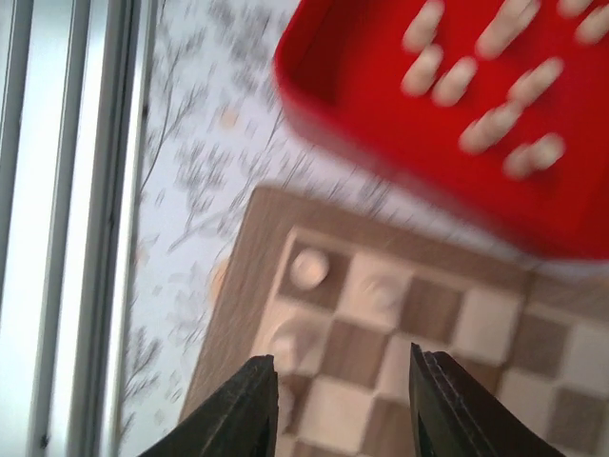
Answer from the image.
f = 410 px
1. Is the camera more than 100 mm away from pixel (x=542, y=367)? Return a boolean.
true
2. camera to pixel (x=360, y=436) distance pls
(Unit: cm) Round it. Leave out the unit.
19
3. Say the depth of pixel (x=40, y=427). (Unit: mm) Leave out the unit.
223
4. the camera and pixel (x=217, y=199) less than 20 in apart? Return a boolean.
true
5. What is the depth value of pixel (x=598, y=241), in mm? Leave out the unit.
193
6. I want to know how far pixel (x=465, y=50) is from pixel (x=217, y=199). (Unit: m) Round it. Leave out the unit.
0.16
